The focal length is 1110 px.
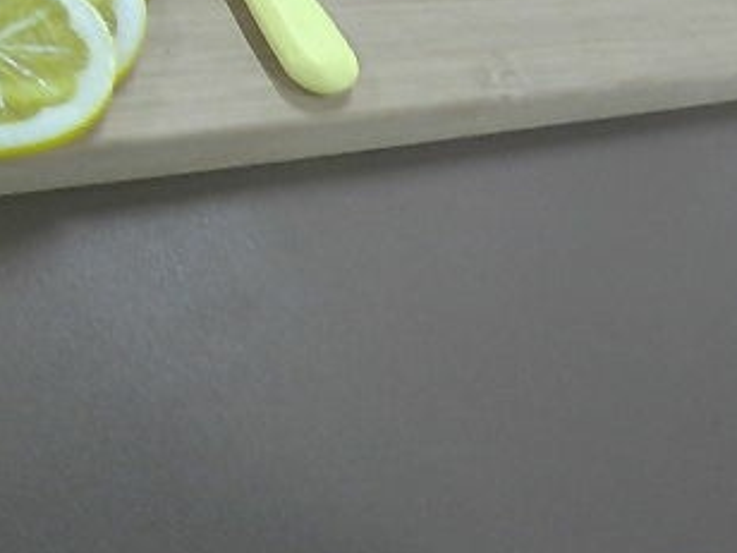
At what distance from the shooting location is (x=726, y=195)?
36.3cm

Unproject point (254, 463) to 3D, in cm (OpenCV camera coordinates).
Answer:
(-2.5, 4.2, 25.8)

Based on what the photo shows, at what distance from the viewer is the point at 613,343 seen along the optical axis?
311mm

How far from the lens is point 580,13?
0.365 m

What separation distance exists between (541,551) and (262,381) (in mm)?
78

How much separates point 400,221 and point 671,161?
108 mm

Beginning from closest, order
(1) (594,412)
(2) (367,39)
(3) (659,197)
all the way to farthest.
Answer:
(1) (594,412), (2) (367,39), (3) (659,197)

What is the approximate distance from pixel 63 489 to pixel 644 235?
0.185 meters

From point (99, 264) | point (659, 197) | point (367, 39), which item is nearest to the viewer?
point (99, 264)

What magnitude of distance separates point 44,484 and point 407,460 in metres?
0.081

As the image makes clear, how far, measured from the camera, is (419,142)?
0.328 m

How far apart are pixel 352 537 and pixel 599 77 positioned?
0.564 ft

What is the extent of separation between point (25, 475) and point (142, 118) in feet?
0.293

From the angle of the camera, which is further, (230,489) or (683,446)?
(683,446)

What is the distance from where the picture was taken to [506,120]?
0.337m

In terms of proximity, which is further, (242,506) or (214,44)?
(214,44)

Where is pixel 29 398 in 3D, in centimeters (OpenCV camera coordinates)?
(-7.2, 2.6, 25.0)

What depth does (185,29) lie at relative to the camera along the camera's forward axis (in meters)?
0.300

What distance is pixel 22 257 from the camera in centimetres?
26.8

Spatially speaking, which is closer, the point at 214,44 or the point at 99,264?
the point at 99,264

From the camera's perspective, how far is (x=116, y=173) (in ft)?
0.927

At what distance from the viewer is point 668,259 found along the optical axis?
0.336 metres

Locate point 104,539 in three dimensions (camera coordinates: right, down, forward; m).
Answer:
(-0.053, 0.053, 0.239)
